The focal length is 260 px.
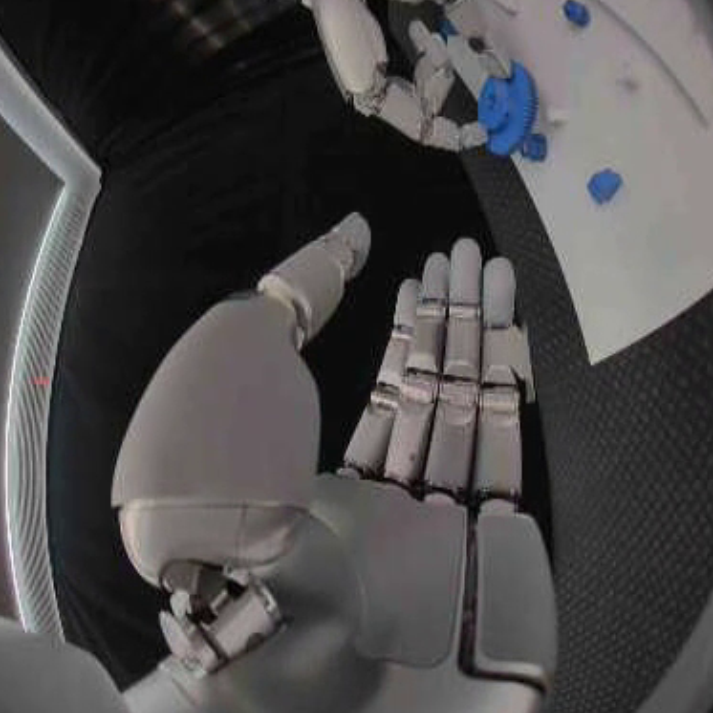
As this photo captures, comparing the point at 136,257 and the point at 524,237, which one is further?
the point at 136,257

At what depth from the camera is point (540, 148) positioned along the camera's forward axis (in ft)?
0.560

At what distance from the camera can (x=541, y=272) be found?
0.779 feet

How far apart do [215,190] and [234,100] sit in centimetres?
59.2

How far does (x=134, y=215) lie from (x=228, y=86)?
781mm

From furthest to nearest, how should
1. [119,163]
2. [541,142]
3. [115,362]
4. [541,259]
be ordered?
1. [119,163]
2. [115,362]
3. [541,259]
4. [541,142]

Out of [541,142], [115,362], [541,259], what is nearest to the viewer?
[541,142]

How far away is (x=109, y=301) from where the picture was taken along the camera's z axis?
71.5 centimetres

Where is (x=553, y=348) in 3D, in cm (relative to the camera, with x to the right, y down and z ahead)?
(21.6, -0.2, 24.1)

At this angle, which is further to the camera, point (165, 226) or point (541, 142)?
point (165, 226)

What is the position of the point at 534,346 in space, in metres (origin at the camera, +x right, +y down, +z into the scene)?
(0.219, -0.005, 0.280)

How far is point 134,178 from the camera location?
907 mm

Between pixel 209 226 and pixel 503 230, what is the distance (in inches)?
34.83

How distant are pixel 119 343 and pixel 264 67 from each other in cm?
134.3

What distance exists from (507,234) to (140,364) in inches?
37.80

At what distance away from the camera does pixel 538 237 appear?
229mm

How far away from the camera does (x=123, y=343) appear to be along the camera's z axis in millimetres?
668

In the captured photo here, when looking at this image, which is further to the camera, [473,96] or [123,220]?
[123,220]

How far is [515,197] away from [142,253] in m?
1.163

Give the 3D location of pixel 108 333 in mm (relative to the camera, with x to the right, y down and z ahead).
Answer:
(-914, -47, 679)

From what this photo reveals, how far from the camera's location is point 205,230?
767 mm

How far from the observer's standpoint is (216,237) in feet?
2.456

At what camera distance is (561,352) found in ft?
0.749
